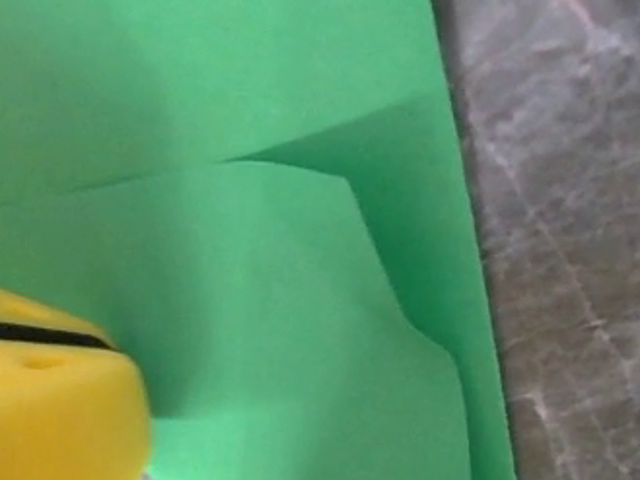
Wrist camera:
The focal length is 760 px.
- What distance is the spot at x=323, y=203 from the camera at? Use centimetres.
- 8.1cm.
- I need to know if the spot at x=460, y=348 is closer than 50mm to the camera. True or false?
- False.
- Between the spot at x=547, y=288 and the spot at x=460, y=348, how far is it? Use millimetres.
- 11mm.
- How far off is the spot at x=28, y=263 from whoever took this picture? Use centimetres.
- 10.5cm.
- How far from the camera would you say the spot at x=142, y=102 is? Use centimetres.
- 8.9cm.
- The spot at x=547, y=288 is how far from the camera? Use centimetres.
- 7.5cm.
